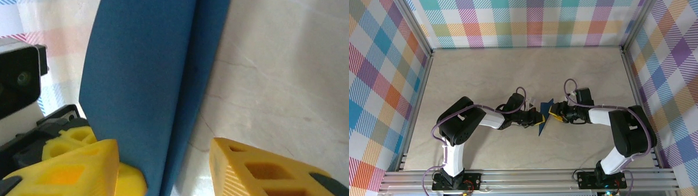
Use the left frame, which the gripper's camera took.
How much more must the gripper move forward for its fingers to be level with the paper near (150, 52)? Approximately 1.0 in.
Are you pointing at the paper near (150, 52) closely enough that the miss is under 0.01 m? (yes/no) no
